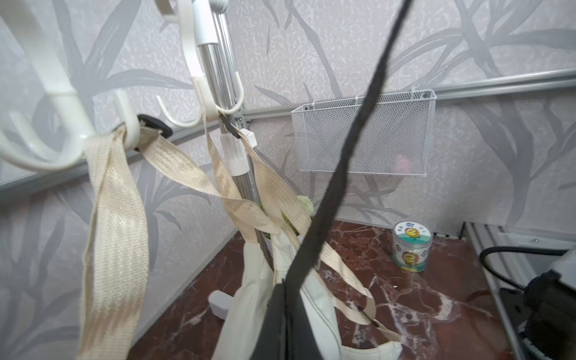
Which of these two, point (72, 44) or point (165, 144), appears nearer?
point (165, 144)

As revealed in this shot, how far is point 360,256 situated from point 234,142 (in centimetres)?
49.2

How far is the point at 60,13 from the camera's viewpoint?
36.7 centimetres

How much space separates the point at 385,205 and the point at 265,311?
1.968ft

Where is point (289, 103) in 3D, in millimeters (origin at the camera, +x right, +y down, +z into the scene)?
(8, -247, 699)

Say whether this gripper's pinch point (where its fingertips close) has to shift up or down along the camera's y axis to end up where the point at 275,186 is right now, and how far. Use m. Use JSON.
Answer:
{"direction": "up", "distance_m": 0.042}

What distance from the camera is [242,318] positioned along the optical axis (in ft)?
0.718

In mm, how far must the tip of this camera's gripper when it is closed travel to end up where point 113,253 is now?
96

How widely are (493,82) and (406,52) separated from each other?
19.4cm

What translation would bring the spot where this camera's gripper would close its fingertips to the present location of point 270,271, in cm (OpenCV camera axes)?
(-2.0, 5.8, 15.7)

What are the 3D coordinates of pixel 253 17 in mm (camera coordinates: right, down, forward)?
(-103, -473, 630)

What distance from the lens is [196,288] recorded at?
0.567 m

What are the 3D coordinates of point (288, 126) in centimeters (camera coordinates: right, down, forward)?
(0.7, -18.0, 73.3)

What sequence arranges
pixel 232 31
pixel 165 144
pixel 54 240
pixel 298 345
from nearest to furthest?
pixel 298 345 < pixel 165 144 < pixel 54 240 < pixel 232 31

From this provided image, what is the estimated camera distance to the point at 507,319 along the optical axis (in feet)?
1.246

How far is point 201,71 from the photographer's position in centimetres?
20.4

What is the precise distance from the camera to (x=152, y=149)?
0.155 metres

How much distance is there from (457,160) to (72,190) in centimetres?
90.7

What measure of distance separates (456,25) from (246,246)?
0.618 m

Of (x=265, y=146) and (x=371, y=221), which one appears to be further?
(x=265, y=146)

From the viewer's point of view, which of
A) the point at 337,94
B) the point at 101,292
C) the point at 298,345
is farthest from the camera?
the point at 337,94

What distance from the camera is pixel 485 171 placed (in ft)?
1.761

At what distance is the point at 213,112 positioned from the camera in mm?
206

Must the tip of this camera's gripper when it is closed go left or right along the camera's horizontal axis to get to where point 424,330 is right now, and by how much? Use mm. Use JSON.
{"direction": "right", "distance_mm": 270}

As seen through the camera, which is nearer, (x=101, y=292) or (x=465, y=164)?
(x=101, y=292)

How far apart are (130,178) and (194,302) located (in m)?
0.526

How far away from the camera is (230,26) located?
673mm
